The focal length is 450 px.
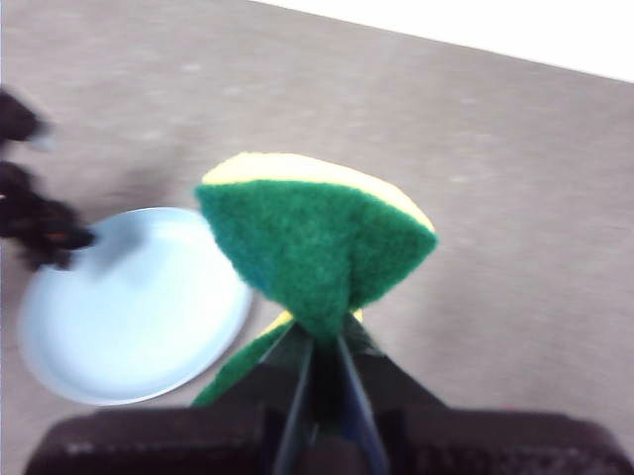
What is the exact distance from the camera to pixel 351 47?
696mm

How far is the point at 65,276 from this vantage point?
0.440 metres

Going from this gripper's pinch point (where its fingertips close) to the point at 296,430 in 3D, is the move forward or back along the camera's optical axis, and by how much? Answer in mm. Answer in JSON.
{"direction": "back", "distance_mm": 48}

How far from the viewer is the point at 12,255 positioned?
1.531 ft

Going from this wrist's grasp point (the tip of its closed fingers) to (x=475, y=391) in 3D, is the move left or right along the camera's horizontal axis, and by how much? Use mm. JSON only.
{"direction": "right", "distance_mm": 135}

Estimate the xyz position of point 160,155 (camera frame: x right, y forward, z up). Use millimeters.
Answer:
(-203, 554, 99)

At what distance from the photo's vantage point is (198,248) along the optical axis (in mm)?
470

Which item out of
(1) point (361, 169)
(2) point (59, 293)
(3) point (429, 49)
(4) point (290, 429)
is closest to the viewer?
(4) point (290, 429)

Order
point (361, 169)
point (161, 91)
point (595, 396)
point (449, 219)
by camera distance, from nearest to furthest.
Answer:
point (595, 396), point (449, 219), point (361, 169), point (161, 91)

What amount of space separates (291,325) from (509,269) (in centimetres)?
40.7

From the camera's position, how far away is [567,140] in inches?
23.12

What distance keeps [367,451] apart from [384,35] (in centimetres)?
73.9

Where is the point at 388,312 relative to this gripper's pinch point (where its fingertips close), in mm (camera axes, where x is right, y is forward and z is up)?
(64, 310, -50)

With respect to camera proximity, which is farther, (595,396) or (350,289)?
(595,396)

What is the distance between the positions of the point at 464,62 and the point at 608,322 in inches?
16.82

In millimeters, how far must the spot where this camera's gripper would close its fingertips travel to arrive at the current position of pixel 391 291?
332

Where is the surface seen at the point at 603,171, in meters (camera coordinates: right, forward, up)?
(0.346, 0.557, 0.080)

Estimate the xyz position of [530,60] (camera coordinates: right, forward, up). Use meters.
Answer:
(0.315, 0.688, 0.269)

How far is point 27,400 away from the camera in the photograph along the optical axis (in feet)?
1.269

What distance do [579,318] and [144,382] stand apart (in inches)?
16.33

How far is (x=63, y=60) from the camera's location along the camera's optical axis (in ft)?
2.150

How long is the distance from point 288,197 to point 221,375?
0.055 metres

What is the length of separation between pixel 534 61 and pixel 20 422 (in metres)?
0.781

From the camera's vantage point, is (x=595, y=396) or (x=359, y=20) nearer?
(x=595, y=396)

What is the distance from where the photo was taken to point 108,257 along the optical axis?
45.9 cm

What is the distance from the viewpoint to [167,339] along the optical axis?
41.5 cm
